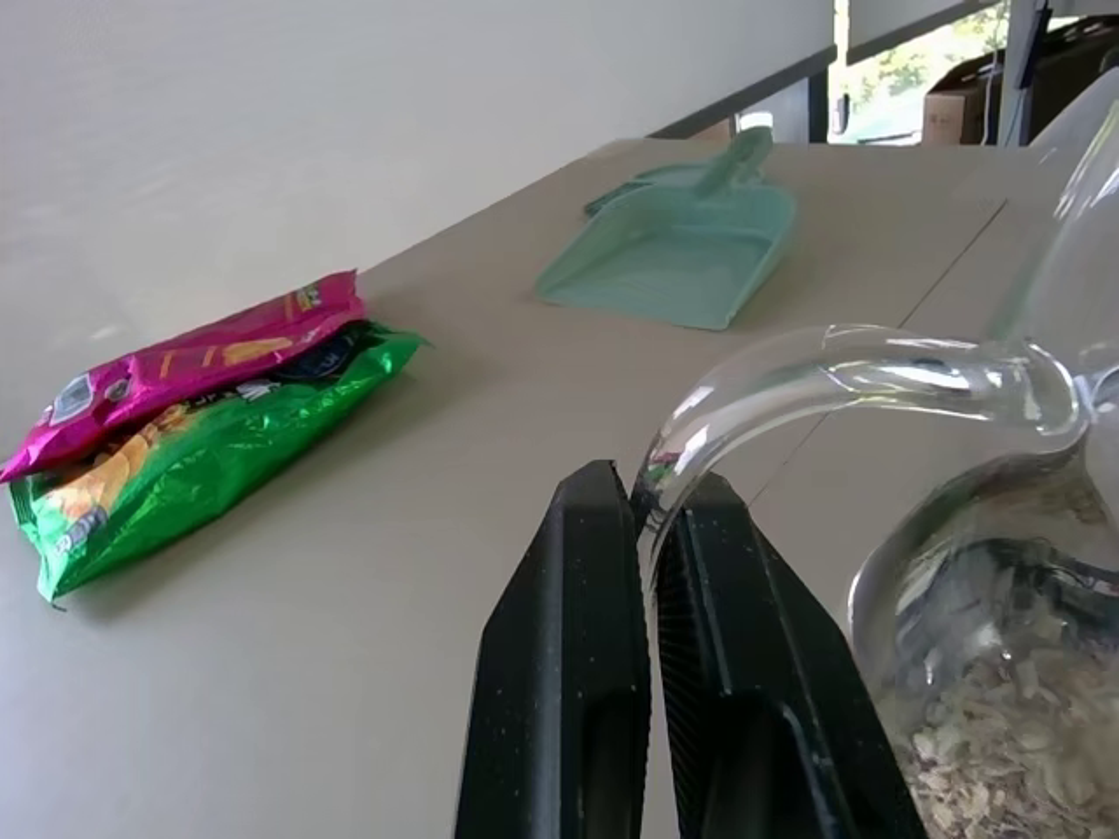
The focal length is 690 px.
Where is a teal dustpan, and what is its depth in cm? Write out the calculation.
Position in the image: (639, 245)
Opposite edges: (586, 306), (792, 199)
Size in pixels = sqrt((792 - 586)**2 + (306 - 199)**2) = 232 px
Actual size ~ 14.7 cm
Depth = focal length * actual size / size in pixels = 690 * 14.7 / 232 = 43.7 cm
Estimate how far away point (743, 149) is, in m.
0.49
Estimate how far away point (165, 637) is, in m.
0.27
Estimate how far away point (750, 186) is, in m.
0.46
